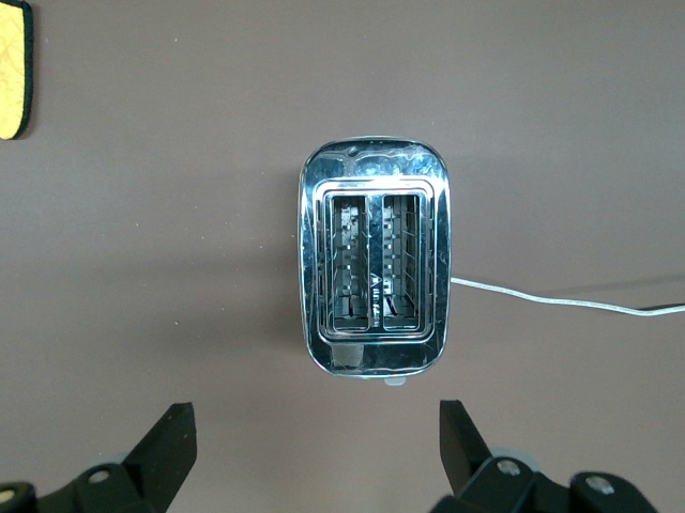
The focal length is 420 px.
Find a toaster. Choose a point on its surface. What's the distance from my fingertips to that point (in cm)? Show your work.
Where the fingertips would meet: at (317, 408), depth ≈ 16.4 cm
Toaster: at (374, 269), depth ≈ 42.4 cm
Ahead = object depth - fingertip depth = 42.4 - 16.4 = 26.0 cm
Right of the fingertips ≈ 4.0 cm
Down from the fingertips ≈ -4.8 cm
Distance = √(ahead² + right² + down²) = √(26.0² + 4.0² + (-4.8)²) = 26.7 cm
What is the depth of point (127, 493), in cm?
10.1
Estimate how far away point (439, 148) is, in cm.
58.1
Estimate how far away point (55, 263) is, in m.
0.596
